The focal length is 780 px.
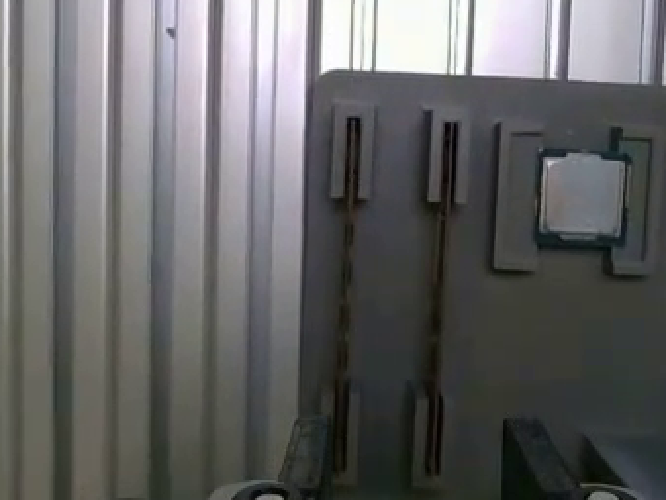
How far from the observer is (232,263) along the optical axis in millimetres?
318

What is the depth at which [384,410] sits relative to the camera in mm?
318

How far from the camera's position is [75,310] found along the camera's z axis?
321 millimetres

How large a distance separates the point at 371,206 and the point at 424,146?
0.032 m

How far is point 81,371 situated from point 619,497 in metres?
0.258

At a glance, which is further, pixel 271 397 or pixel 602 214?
pixel 271 397

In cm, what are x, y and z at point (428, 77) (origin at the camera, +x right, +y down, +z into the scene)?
(3.7, -6.8, 30.0)

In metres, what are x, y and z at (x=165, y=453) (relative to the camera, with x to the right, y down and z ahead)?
(-0.069, 0.084, 0.328)

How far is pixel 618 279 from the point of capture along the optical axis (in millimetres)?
309

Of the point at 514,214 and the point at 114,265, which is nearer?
the point at 514,214

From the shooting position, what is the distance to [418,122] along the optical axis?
30.1 centimetres

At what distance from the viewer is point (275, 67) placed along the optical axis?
1.009 ft

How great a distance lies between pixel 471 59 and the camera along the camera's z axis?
30.5 cm

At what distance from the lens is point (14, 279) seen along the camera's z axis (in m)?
0.320

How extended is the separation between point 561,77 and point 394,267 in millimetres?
102

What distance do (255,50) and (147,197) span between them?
73 millimetres

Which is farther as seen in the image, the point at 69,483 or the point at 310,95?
the point at 69,483

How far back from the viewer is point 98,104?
0.310 meters

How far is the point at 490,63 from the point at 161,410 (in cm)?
19.5

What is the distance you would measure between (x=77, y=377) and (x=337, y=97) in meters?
0.156

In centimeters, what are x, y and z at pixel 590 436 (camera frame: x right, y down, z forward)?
(10.5, 7.6, 31.6)
